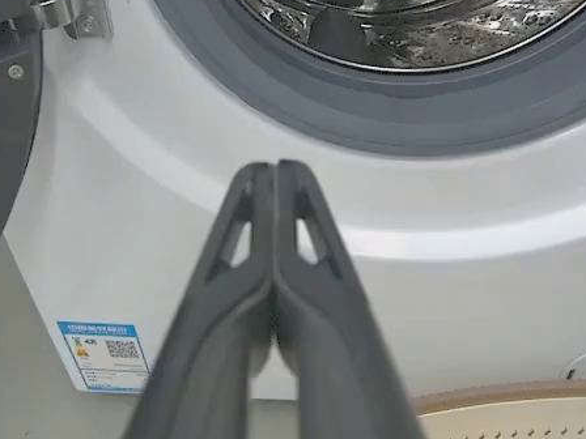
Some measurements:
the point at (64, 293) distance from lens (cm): 52.6
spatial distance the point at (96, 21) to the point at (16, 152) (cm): 9.0
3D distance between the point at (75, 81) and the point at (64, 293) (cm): 20.3
